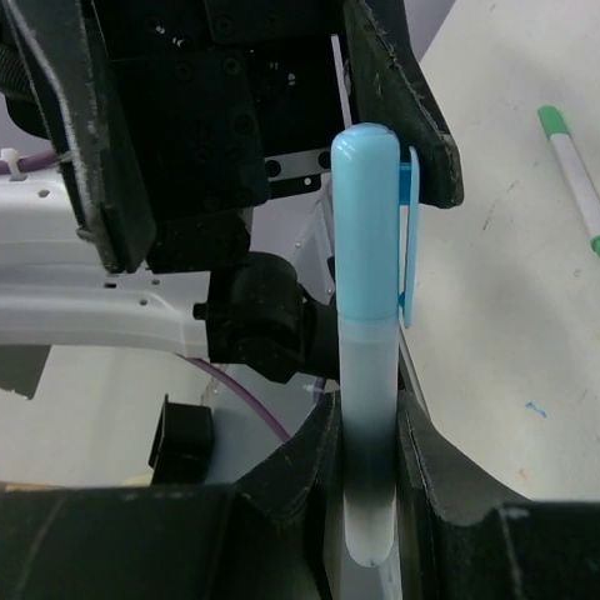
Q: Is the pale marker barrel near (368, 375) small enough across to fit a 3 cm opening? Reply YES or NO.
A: YES.
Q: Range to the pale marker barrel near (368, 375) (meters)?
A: That's 0.117 m.
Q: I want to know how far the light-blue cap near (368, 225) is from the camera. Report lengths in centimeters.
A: Close to 10.4 cm.
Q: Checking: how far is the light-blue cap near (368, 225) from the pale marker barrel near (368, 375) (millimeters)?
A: About 36 mm apart.
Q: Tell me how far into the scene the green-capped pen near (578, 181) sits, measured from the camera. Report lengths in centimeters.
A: I'd estimate 28.7 cm.
